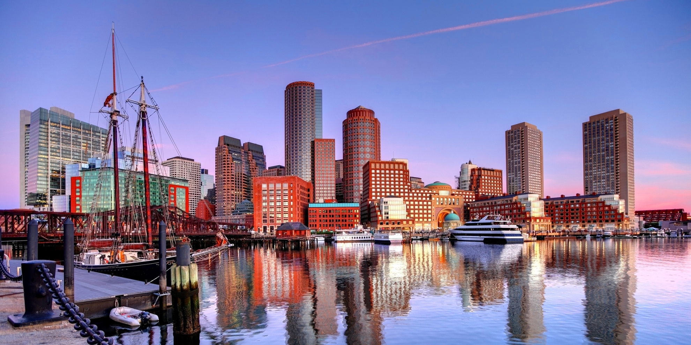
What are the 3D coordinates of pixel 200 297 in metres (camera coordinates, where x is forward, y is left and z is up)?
(43.53, 14.75, -12.72)

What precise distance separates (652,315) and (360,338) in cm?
2523

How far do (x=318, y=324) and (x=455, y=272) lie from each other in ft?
119

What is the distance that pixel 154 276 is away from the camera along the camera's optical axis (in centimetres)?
4916

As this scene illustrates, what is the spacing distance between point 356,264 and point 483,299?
38592 millimetres

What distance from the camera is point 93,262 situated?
50.2 metres

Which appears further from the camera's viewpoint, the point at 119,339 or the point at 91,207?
the point at 91,207

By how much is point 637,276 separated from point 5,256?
6867cm

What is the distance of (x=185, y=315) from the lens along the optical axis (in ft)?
95.7

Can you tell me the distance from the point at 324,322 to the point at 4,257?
22892mm

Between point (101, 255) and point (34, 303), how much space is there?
40025 millimetres

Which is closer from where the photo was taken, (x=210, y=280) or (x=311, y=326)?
(x=311, y=326)

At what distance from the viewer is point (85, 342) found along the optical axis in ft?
48.9

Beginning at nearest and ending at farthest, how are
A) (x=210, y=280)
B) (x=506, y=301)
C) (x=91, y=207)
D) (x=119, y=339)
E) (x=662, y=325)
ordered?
1. (x=119, y=339)
2. (x=662, y=325)
3. (x=506, y=301)
4. (x=210, y=280)
5. (x=91, y=207)

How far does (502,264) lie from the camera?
75.2 m

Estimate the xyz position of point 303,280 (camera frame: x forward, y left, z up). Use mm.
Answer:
(56094, 5480, -14240)

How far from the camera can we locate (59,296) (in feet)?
50.9

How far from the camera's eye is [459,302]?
133ft

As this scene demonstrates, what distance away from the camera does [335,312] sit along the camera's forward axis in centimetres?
3653

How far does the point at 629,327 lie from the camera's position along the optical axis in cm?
3147

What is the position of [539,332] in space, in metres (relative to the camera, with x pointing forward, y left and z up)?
(30.22, -13.72, -11.33)

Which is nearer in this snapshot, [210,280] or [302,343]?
[302,343]

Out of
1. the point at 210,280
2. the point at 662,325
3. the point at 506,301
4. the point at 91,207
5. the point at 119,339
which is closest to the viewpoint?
the point at 119,339
